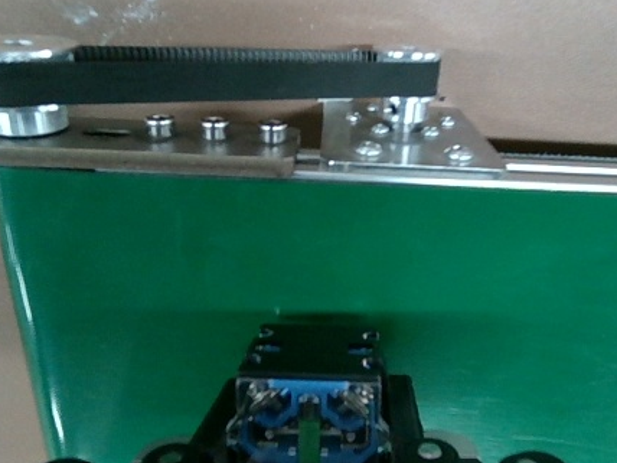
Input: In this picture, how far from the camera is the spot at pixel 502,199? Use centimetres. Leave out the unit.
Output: 14.1
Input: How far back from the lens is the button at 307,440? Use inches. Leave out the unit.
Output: 5.2
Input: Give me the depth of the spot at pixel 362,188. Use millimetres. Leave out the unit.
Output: 141
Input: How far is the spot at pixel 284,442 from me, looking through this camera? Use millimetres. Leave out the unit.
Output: 133
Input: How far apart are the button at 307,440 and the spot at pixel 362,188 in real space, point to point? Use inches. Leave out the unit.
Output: 2.4
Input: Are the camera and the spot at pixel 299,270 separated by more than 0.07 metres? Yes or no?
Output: yes
